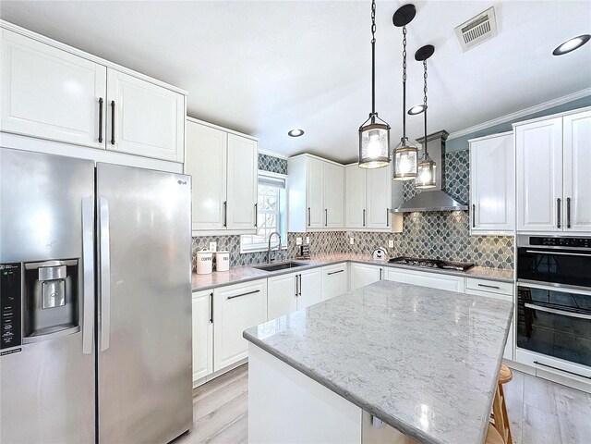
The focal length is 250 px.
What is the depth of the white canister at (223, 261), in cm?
286.0
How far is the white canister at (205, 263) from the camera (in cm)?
265.8
